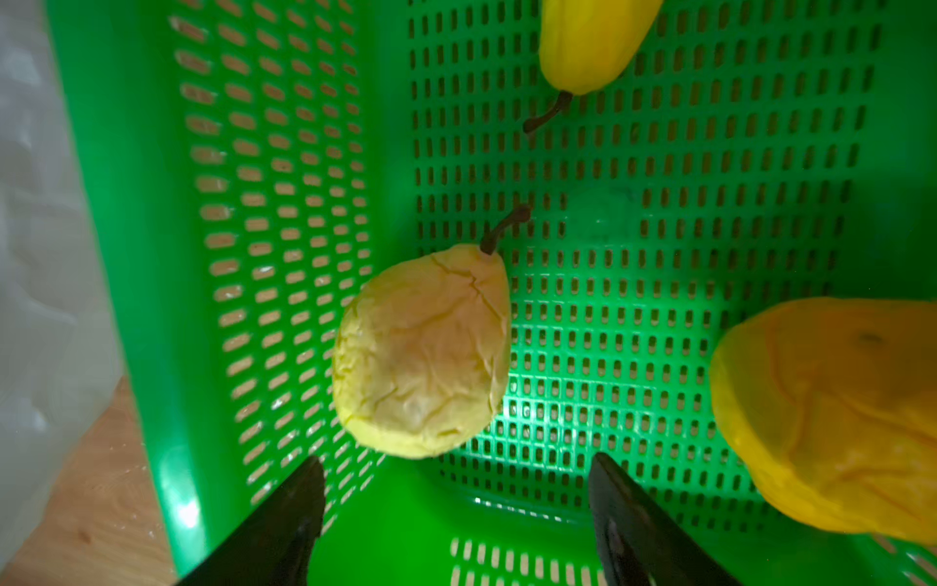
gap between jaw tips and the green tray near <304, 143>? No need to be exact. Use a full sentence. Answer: From the end effector fingertips to the green tray near <304, 143> it is 5 inches.
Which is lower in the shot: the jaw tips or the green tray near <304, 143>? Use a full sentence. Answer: The jaw tips are lower in the shot.
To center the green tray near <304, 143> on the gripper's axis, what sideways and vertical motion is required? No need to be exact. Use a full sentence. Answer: In the gripper frame, pointing the fingers straight at the green tray near <304, 143> calls for a shift of 2 inches left and 3 inches up.
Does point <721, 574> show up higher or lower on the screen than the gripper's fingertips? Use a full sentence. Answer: Point <721, 574> is lower in the picture.
